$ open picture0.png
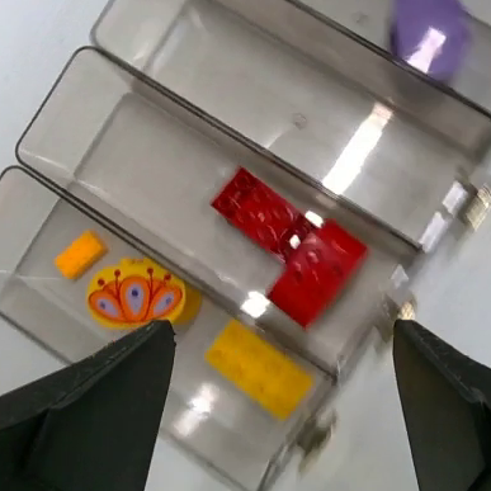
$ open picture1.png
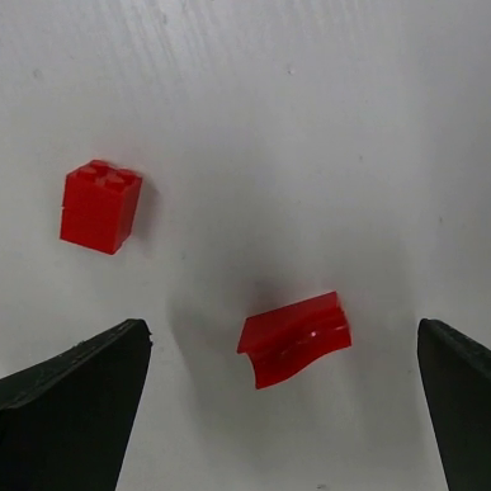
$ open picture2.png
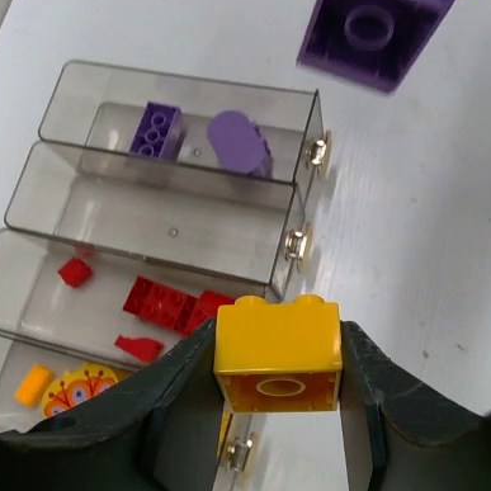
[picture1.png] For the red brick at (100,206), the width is 2.0 centimeters.
